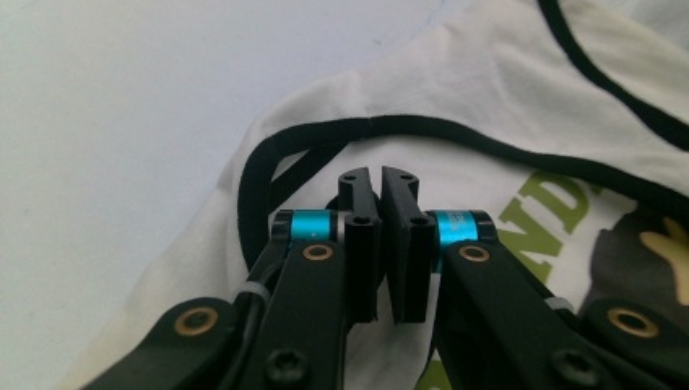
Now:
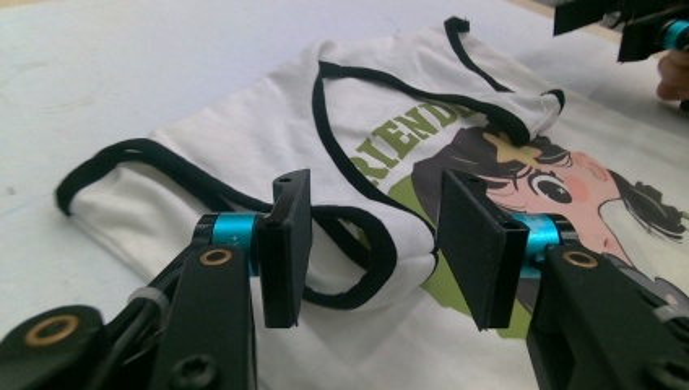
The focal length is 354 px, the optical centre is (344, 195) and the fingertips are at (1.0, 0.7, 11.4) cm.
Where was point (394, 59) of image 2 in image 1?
[458, 86]
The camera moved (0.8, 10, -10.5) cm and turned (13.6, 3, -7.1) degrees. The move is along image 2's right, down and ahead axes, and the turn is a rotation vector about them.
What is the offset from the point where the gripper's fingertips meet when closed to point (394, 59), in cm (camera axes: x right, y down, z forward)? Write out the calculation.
Match in image 1: (458, 86)
Lens distortion: small
Corrected for the turn = (458, 86) rotated by (-13.6, -3, 7.1) degrees = (441, 187)
Shift in y = 187 − 59 = 128 px
Pixels from centre = 187 − 195 = -8 px
Depth = (focal length × move down − pixels from centre × move ahead) ÷ shift = (354 × 10 − (-8) × (-10.5)) ÷ 128 = (3540 − 84) ÷ 128 = 3456 ÷ 128 = 27.0 cm
Right of the camera = (x − centre x) × depth ÷ focal length = (394 − 344) × 27.0 ÷ 354 = 3.8 cm
Down from the camera = (y − centre y) × depth ÷ focal length = (59 − 195) × 27.0 ÷ 354 = -10.4 cm
Offset = (right, down, depth) − fingertips = (3.8, -10.4, 27.0) − (1.0, 0.7, 11.4) = (2.8, -11.1, 15.6) cm
Would closing now pinch that exact spot? no
